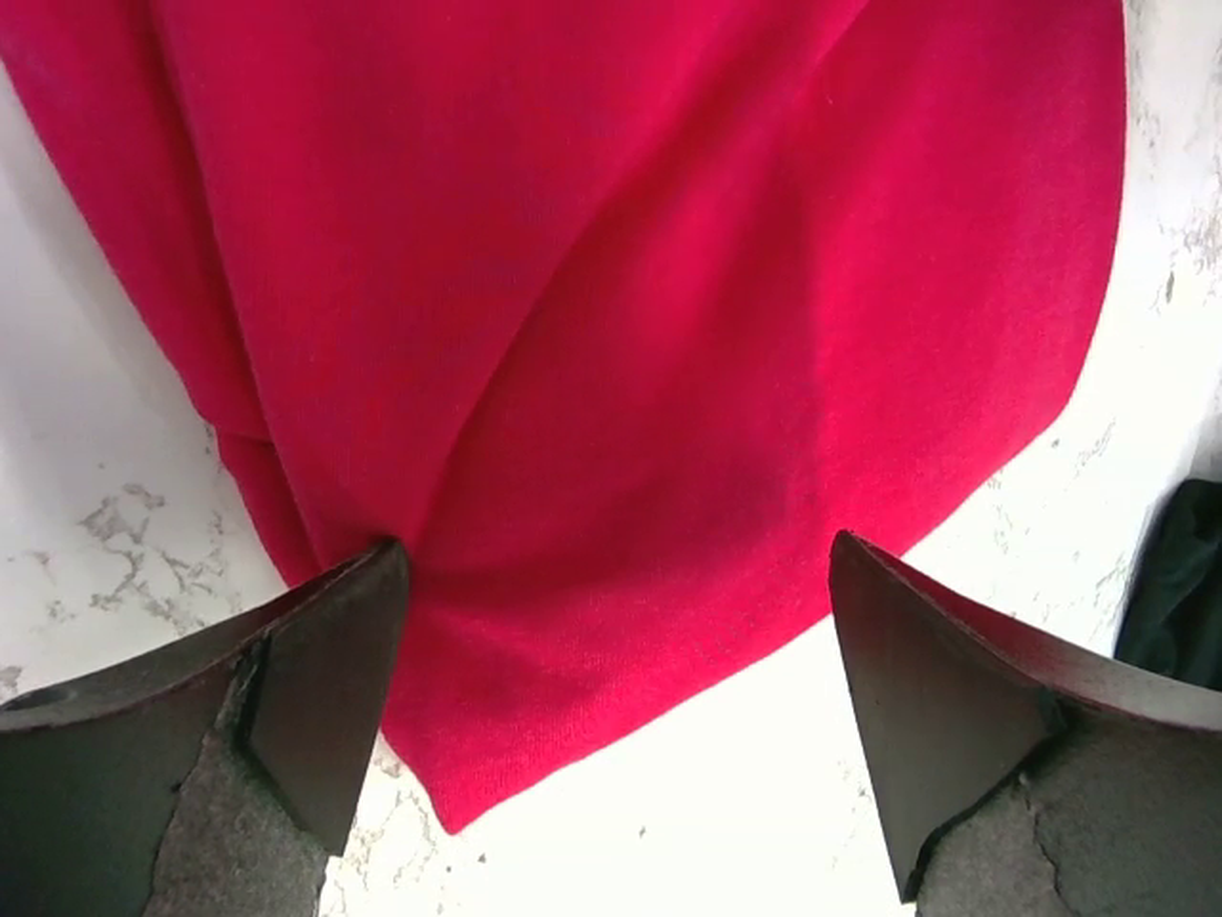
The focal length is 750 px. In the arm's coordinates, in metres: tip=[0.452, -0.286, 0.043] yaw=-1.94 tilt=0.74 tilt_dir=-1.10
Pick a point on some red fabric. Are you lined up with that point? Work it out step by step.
Red fabric: pixel (604, 304)
Going straight down, the gripper lands at: (576, 526)
Error right in the image ~ 0.007 m
Error up in the image ~ 0.047 m
Image right, in the arm's axes = (cos(yaw), sin(yaw)) = (cos(-1.94), sin(-1.94)) = (-0.361, -0.933)
Image up, in the arm's axes = (-sin(yaw), cos(yaw)) = (0.933, -0.361)
Move = error right * image right + error up * image up = 0.007 * (-0.361, -0.933) + 0.047 * (0.933, -0.361) = (0.041, -0.023) m
Goal = tip + move = (0.452, -0.286) + (0.041, -0.023) = (0.493, -0.309) m
Distance to move = sqrt(0.041**2 + (-0.023)**2) = 0.047 m
Lined up (within 0.02 m)? 0.047 >= 0.02, so no
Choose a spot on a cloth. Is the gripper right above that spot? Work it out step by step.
Cloth: pixel (1173, 616)
Going straight down, the gripper lands at: (576, 526)
Error right in the image ~ 0.361 m
Error up in the image ~ -0.150 m
Image right, in the arm's axes = (cos(yaw), sin(yaw)) = (cos(-1.94), sin(-1.94)) = (-0.361, -0.933)
Image up, in the arm's axes = (-sin(yaw), cos(yaw)) = (0.933, -0.361)
Move = error right * image right + error up * image up = 0.361 * (-0.361, -0.933) + (-0.150) * (0.933, -0.361) = (-0.270, -0.283) m
Goal = tip + move = (0.452, -0.286) + (-0.270, -0.283) = (0.182, -0.569) m
Distance to move = sqrt((-0.270)**2 + (-0.283)**2) = 0.391 m
Lined up (within 0.02 m)? 0.391 >= 0.02, so no
